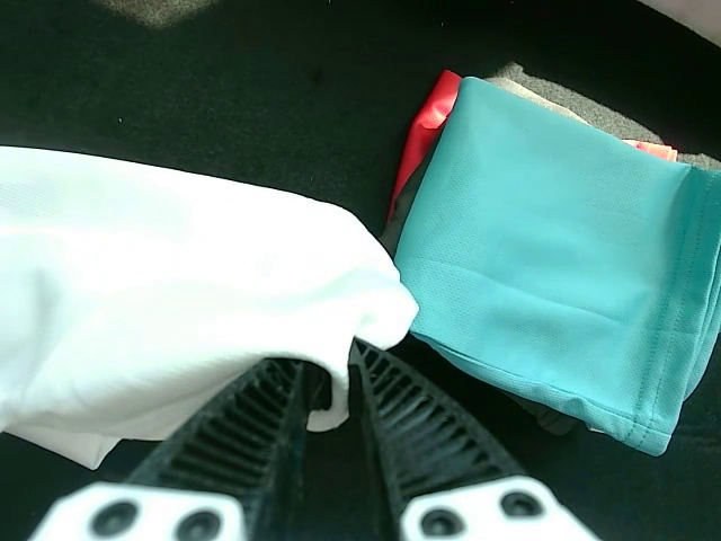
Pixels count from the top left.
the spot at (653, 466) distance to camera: 30.1 centimeters
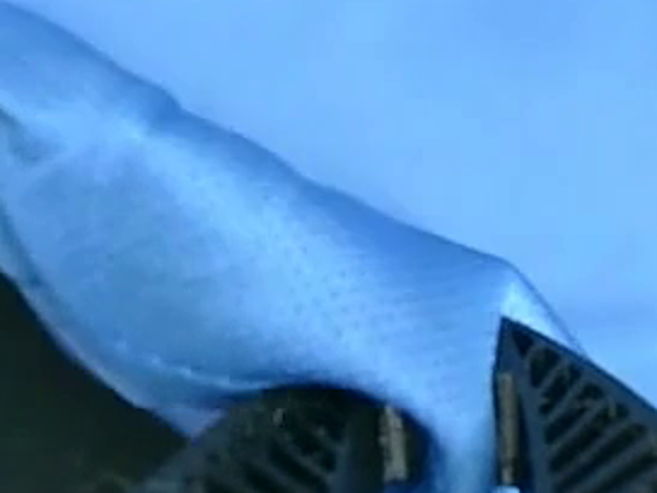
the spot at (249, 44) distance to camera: 13.8 centimeters
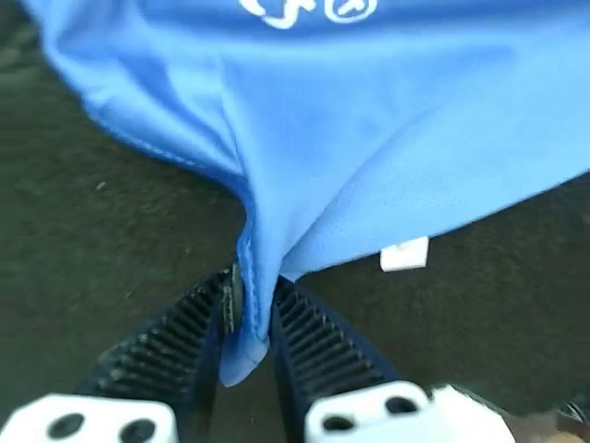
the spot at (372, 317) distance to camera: 18.6 centimeters
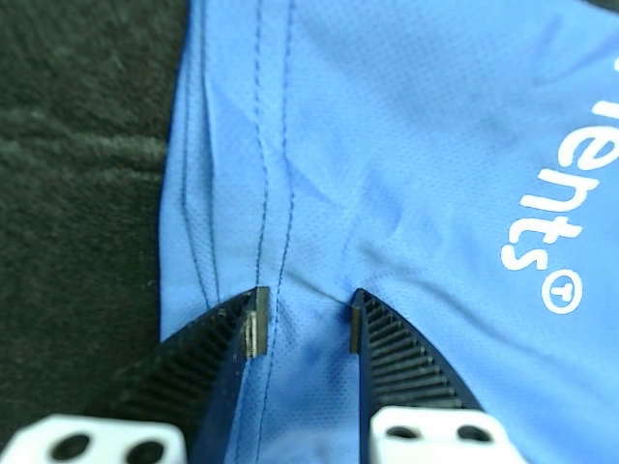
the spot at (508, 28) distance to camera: 10.6 centimeters
